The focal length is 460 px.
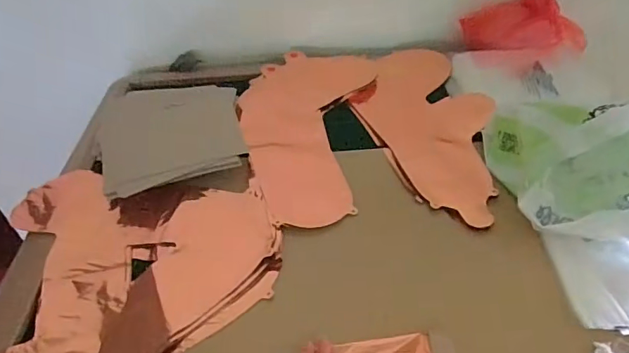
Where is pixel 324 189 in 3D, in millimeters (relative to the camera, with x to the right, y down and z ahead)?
(15, 19, 658)

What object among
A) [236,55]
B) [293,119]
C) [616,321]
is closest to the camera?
[616,321]

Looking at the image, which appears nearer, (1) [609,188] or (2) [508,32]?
(1) [609,188]

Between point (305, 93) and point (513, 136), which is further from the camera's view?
point (305, 93)

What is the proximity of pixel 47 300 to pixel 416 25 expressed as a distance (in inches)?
33.59

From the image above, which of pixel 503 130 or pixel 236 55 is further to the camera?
pixel 236 55

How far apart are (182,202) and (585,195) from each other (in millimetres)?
565

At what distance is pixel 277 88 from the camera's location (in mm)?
846

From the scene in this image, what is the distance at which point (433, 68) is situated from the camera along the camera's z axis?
873mm

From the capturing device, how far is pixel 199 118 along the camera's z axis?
760mm

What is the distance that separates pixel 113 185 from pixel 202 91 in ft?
0.813

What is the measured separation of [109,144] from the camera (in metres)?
0.700

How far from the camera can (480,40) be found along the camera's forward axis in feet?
2.967

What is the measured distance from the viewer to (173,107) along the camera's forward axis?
77.5cm

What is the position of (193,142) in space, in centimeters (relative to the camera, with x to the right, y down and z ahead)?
(-19.0, -5.4, 72.2)

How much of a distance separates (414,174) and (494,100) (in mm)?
228

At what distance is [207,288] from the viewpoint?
548 mm

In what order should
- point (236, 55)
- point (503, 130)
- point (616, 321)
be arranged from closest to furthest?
point (616, 321) < point (503, 130) < point (236, 55)

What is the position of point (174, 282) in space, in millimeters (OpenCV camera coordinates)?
(-170, 129, 559)

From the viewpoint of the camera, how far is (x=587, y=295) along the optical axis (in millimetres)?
526

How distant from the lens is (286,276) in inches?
22.12

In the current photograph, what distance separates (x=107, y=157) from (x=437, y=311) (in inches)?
20.06

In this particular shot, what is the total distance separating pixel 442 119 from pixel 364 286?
0.356 meters
